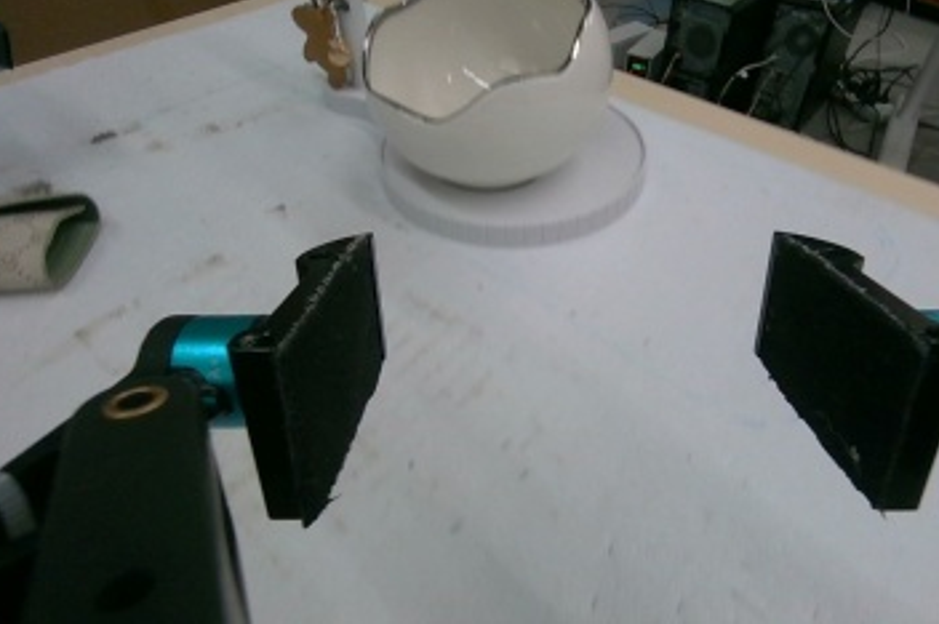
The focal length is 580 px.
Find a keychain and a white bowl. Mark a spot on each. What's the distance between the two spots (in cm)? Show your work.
Keychain: pixel (316, 17), depth ≈ 38.2 cm
White bowl: pixel (489, 57), depth ≈ 36.0 cm
Offset across the image ≈ 12.2 cm
Depth offset = 38.2 - 36.0 = 2.2 cm
Total distance = sqrt(offset across the image^2 + depth offset^2) = sqrt(12.2^2 + 2.2^2) = 12.4 cm
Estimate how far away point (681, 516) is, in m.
0.215
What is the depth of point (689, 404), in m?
0.249
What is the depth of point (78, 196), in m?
0.311
